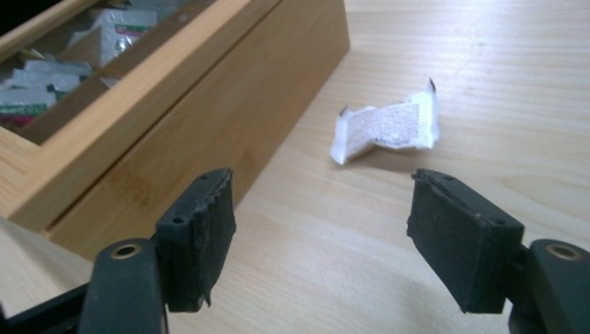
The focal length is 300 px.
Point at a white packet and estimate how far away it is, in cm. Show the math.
Location: (395, 127)
Opposite edges: (335, 131), (437, 113)
Span in pixels = √((437 − 335)² + (131 − 113)²) = 104 px
Physical span ≈ 5.7 cm
Depth = focal length × physical span ÷ span in pixels = 300 × 5.7 ÷ 104 = 16.4 cm
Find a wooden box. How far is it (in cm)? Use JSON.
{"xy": [202, 107], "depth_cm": 14.3}
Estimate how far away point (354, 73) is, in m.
0.23
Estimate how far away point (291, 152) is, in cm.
19.9
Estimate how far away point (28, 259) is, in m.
0.20
